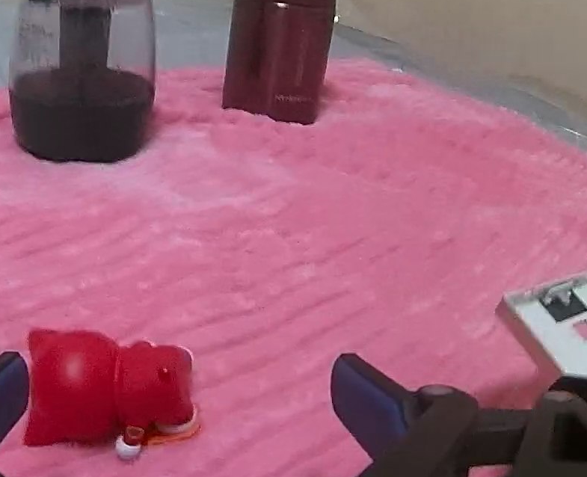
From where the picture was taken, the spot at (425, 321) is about 31.8 cm away.
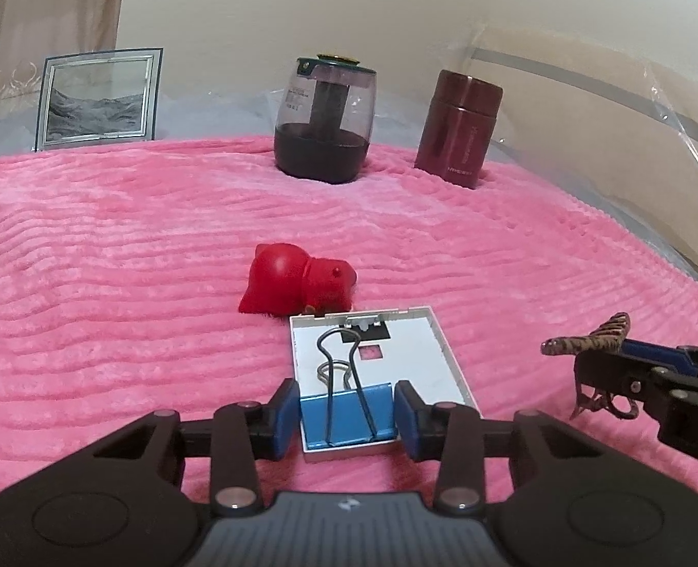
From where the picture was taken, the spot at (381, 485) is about 14.7 cm away.
